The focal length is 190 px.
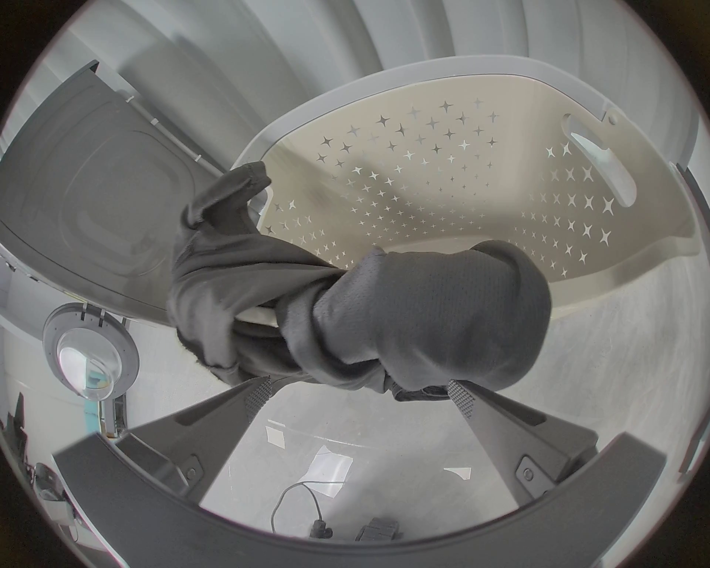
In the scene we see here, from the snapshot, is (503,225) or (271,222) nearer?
(271,222)

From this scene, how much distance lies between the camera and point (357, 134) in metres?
0.220

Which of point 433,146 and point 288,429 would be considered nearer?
point 433,146

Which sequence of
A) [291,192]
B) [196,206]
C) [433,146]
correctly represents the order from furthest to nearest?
[291,192] → [433,146] → [196,206]

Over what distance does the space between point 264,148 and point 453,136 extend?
10.05 inches

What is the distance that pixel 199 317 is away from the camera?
83 millimetres

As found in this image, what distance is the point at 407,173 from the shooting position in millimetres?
275

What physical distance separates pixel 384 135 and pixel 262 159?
16.6 centimetres

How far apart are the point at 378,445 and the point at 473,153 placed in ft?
1.799

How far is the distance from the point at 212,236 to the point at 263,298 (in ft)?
0.305

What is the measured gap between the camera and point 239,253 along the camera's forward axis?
13.8 centimetres

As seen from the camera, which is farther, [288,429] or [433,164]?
[288,429]

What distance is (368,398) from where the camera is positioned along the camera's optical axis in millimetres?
369

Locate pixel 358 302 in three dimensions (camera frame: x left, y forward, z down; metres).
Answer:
(-0.001, 0.090, 0.009)

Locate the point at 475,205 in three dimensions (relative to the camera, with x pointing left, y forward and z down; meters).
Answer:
(-0.226, 0.310, -0.146)

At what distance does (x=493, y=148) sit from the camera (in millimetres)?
200

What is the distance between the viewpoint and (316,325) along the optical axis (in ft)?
0.313

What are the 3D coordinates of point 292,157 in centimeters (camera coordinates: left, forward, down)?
(9.1, 24.0, -18.2)

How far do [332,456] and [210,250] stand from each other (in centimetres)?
47.7

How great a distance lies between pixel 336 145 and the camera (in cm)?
23.5

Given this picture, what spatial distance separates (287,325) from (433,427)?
1.227 ft

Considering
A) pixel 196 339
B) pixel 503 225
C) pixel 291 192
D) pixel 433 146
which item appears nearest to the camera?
pixel 196 339

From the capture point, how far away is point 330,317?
0.093m
